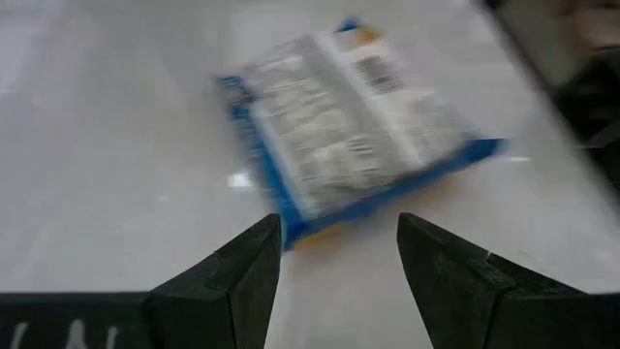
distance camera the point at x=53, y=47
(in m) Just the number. 0.235
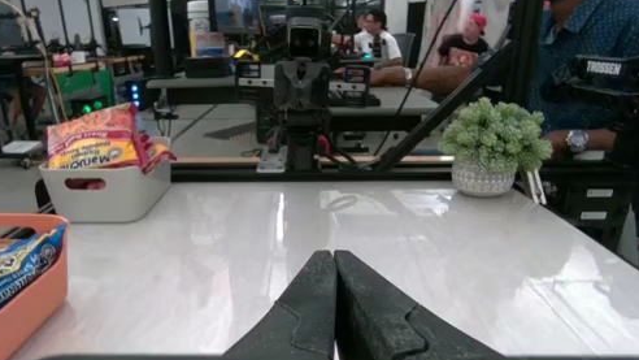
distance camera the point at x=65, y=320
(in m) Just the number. 0.361
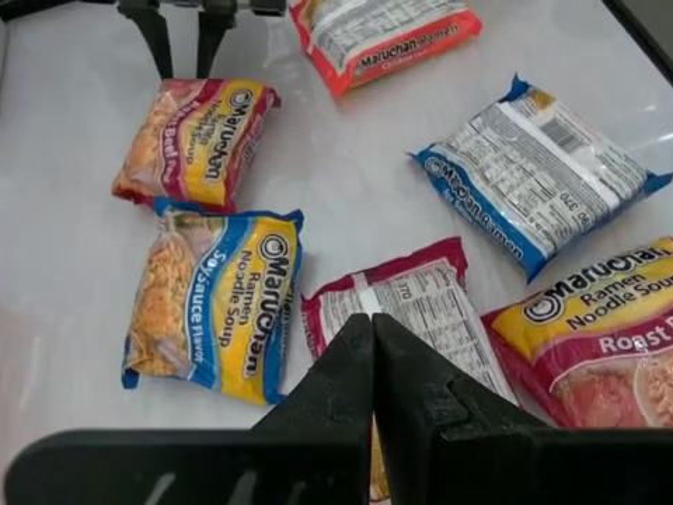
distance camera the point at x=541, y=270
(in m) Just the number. 0.301
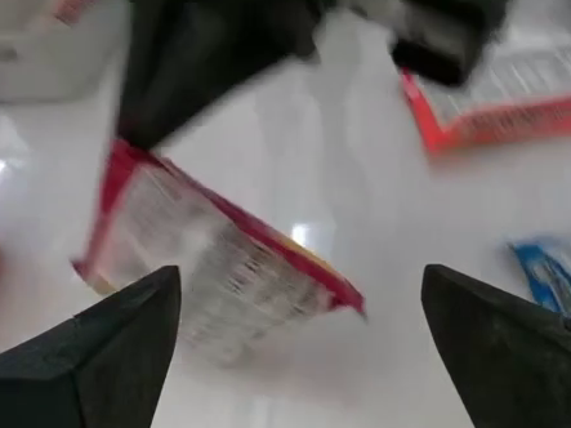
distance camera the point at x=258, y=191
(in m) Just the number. 0.326
